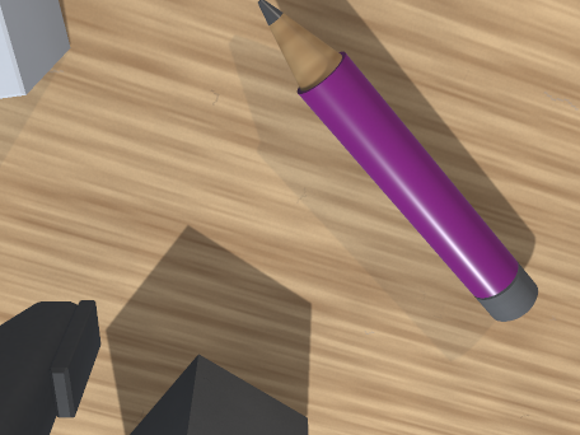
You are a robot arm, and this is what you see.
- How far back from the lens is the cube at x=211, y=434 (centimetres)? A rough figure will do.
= 25
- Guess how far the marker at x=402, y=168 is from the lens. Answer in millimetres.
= 227
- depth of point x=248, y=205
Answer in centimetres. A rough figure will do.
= 25
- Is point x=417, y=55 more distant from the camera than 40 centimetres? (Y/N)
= N
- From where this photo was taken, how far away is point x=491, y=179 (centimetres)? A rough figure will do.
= 25
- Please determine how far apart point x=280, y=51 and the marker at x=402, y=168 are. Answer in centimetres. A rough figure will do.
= 5
